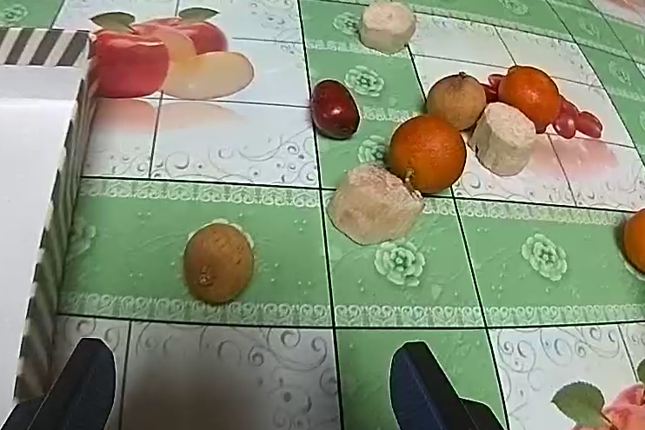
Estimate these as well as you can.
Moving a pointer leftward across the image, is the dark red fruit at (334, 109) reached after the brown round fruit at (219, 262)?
No.
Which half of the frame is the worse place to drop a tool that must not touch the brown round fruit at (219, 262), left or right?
Left.
